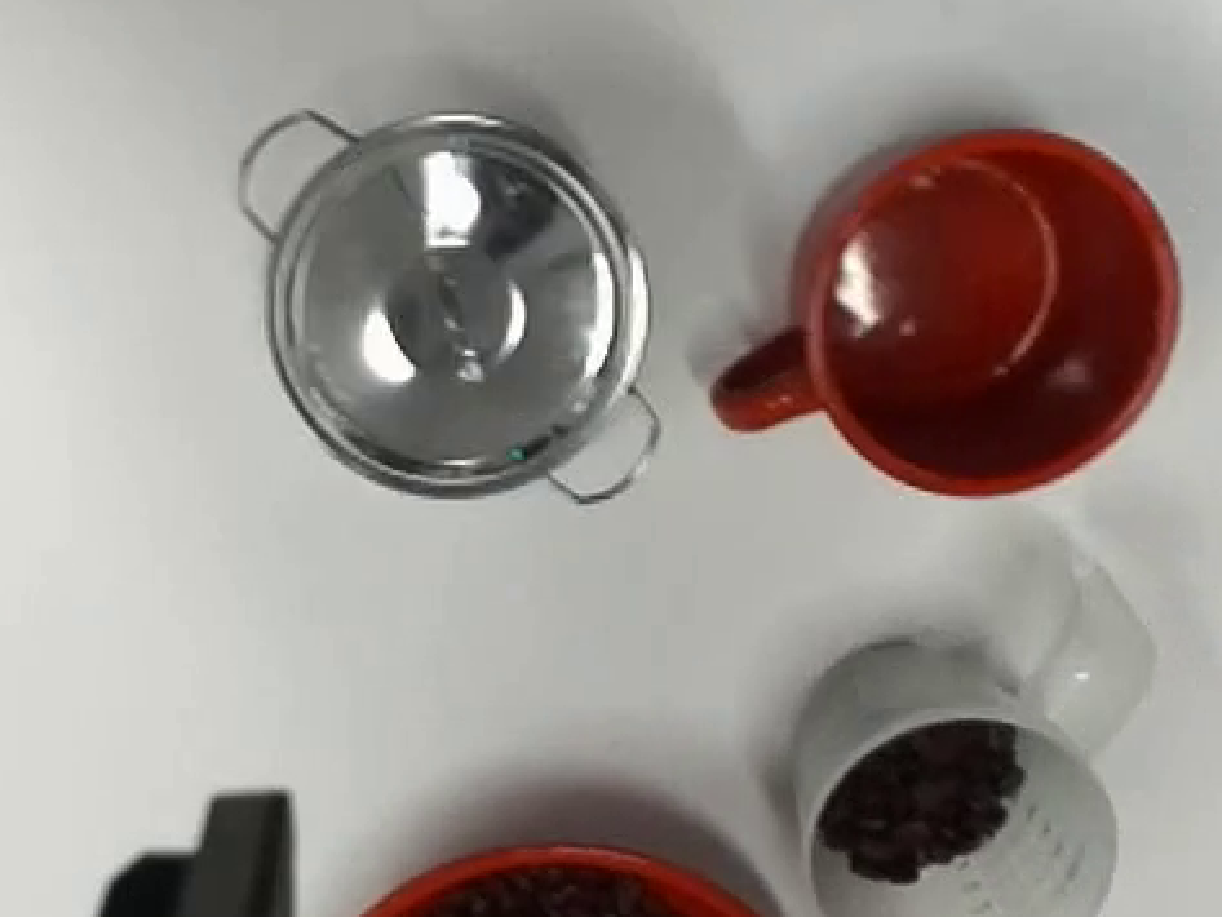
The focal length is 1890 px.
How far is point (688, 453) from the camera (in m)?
0.576
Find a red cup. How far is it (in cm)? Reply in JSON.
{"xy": [977, 339], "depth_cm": 55.7}
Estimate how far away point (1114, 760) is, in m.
0.603
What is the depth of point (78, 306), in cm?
57.2
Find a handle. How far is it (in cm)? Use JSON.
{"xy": [290, 120], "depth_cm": 54.8}
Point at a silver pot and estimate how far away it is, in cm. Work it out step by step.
Pixel: (461, 293)
Endpoints: (446, 495), (452, 115)
Apparent size = √((452 − 446)² + (495 − 115)²) = 380 px
Physical size ≈ 9.9 cm
Distance = focal length × physical size / apparent size = 1890 × 9.9 / 380 = 49.2 cm
